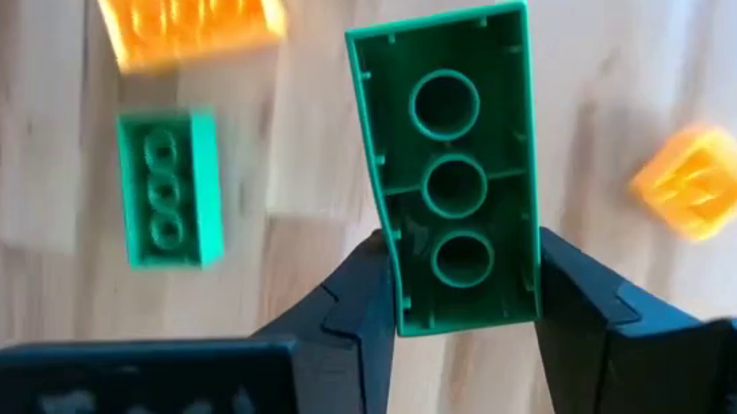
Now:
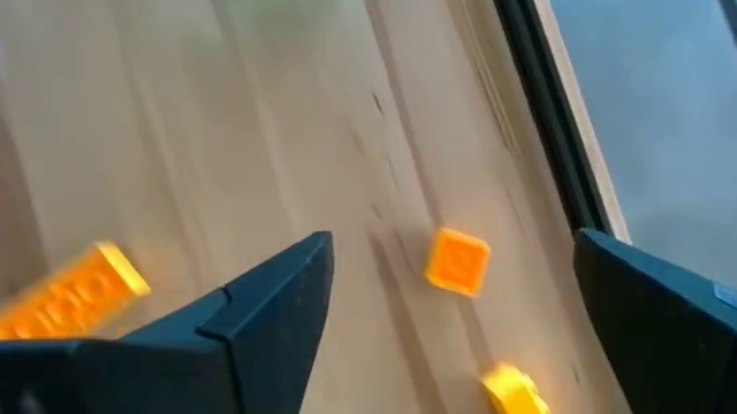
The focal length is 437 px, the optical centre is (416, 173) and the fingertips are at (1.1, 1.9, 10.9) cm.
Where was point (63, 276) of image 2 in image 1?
out of view
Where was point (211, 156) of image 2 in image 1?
out of view
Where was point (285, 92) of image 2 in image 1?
out of view
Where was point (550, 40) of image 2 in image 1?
out of view
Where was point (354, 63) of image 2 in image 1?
out of view
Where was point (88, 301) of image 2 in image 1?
[214, 12]
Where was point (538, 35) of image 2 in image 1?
out of view
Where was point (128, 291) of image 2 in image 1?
[262, 18]
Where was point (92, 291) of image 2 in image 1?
out of view
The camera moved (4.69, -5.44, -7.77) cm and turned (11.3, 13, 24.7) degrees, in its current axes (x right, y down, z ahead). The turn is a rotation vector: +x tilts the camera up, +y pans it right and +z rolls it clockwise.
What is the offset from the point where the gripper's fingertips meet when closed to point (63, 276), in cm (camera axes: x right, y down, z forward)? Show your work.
Same point in image 1: out of view, so can't triangulate
Depth by eye ~ 22.6 cm
Right of the camera ~ -18.5 cm
Down from the camera ~ 5.4 cm
From the fingertips = (right, down, depth) - fingertips = (-18.5, 5.4, 22.6) - (1.1, 1.9, 10.9) = (-19.6, 3.5, 11.7) cm
If I closed now, would that point be between the fingertips? no
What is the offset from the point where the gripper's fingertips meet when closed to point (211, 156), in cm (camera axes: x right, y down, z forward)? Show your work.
Same point in image 1: out of view, so can't triangulate
Depth by eye ~ 27.1 cm
Right of the camera = (x - centre x) * depth / focal length = (211 - 416) * 27.1 / 437 = -12.7 cm
Down from the camera = (y - centre y) * depth / focal length = (156 - 173) * 27.1 / 437 = -1.1 cm
From the fingertips = (right, down, depth) - fingertips = (-12.7, -1.1, 27.1) - (1.1, 1.9, 10.9) = (-13.8, -3.0, 16.2) cm
If I closed now, would that point be between the fingertips? no
